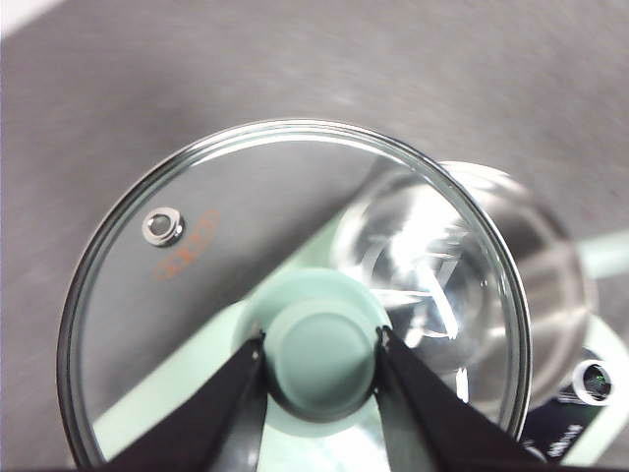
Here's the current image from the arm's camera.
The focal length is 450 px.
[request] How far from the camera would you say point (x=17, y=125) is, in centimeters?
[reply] 43.2 cm
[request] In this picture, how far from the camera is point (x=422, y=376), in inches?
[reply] 3.6 in
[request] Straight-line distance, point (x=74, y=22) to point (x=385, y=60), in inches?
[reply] 12.9 in
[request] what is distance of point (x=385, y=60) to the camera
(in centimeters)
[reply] 46.7 cm
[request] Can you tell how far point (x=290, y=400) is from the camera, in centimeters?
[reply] 10.4 cm
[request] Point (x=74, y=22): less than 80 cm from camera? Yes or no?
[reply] Yes
